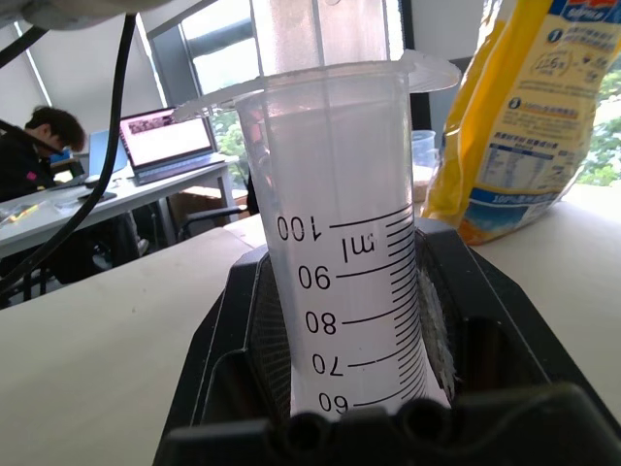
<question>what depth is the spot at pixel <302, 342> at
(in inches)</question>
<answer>It's roughly 3.2 inches from the lens.</answer>
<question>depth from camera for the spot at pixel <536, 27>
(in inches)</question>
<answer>About 11.3 inches.</answer>
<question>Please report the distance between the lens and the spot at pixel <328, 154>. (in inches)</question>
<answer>2.7 inches.</answer>
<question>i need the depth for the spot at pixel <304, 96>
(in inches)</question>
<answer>2.6 inches from the camera.</answer>
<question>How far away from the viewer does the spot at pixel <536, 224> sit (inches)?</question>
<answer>Approximately 16.7 inches.</answer>
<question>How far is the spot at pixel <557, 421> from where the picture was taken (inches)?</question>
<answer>Somewhere near 2.0 inches.</answer>
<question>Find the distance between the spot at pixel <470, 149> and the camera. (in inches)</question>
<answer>It's about 13.8 inches away.</answer>
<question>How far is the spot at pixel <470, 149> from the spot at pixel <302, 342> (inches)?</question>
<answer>Estimated: 12.8 inches.</answer>
